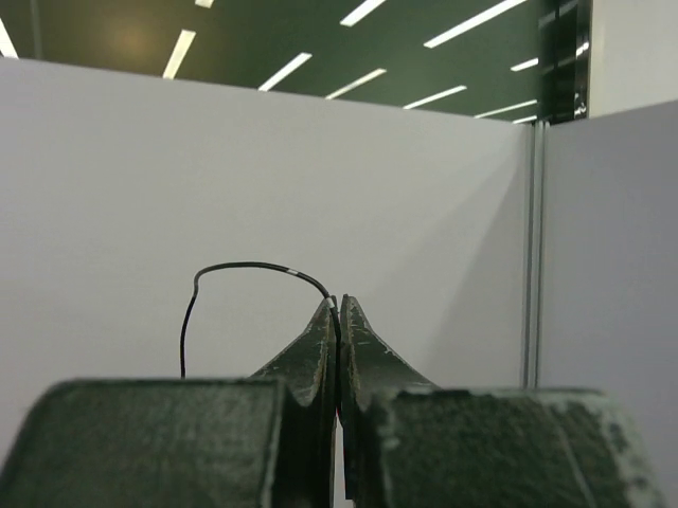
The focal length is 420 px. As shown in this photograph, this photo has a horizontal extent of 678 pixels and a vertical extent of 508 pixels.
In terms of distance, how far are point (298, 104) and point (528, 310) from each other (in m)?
0.61

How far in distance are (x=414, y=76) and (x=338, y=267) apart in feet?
1.77

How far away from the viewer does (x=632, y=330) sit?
0.70 metres

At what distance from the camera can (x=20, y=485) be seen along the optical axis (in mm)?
30

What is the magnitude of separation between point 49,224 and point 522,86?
1107 mm

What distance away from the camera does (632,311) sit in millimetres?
704

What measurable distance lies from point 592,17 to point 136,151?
117.8 cm

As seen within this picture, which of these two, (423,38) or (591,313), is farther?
(423,38)

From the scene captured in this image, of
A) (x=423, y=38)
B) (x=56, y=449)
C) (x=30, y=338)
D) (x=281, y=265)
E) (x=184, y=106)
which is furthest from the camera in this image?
(x=423, y=38)

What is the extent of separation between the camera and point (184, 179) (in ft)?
1.77

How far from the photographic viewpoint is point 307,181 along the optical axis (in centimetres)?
61.7

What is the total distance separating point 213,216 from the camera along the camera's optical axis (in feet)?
1.83

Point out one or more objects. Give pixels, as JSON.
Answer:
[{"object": "single black strand", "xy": [250, 265]}]

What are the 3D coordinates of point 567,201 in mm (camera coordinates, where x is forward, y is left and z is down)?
(798, -429, -103)

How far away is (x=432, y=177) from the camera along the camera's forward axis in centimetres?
72.5

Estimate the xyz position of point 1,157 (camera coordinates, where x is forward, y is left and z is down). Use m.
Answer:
(0.449, 0.375, -0.107)

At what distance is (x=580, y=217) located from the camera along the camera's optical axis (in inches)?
30.65

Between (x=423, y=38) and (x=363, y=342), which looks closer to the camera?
(x=363, y=342)
